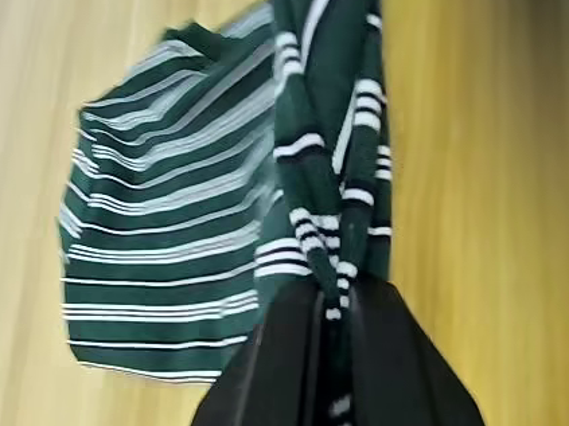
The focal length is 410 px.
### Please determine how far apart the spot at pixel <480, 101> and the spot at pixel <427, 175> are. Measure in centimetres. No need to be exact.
4 cm.

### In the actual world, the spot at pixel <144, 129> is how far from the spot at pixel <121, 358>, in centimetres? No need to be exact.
14 cm.

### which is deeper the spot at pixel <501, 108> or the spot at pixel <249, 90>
The spot at pixel <249, 90>.

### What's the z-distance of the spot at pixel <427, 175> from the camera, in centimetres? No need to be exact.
17 cm.

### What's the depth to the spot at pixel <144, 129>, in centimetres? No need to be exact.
28 cm.

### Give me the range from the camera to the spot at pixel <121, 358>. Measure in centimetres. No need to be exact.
24 cm.

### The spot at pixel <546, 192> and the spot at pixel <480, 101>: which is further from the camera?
The spot at pixel <480, 101>.

